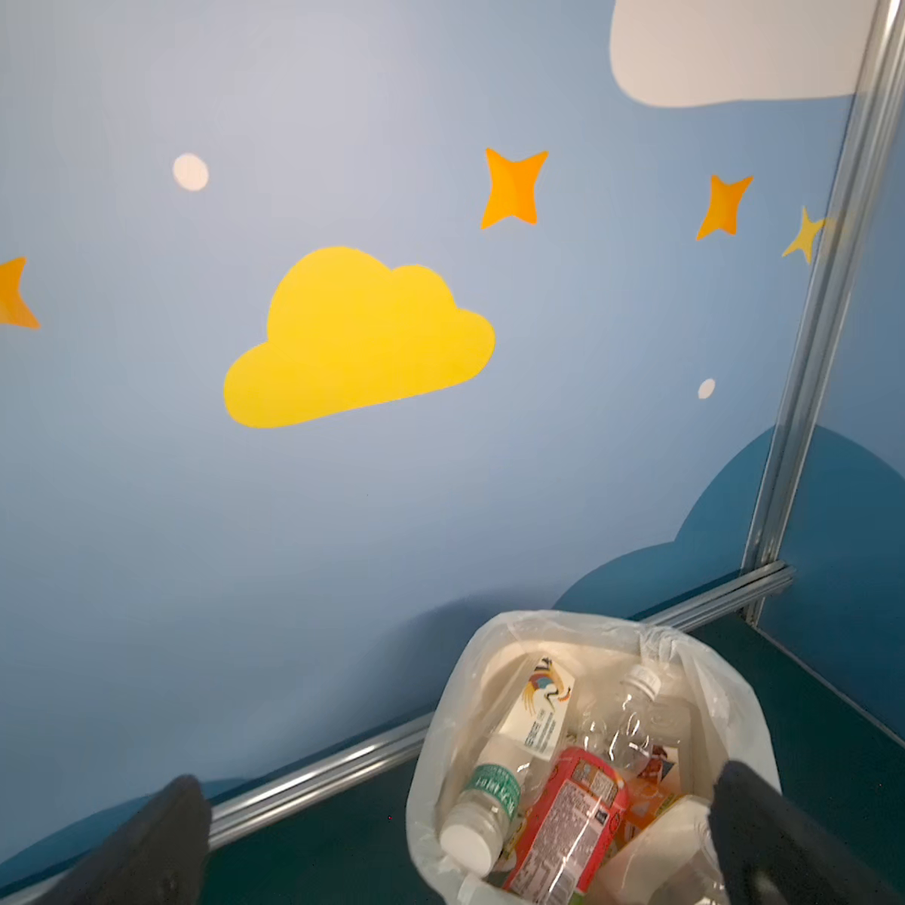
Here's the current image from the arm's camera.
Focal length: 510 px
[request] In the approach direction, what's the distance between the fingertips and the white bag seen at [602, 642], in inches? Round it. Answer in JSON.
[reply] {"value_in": 11}
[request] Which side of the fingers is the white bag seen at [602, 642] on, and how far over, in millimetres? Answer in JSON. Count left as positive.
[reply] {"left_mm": -133}
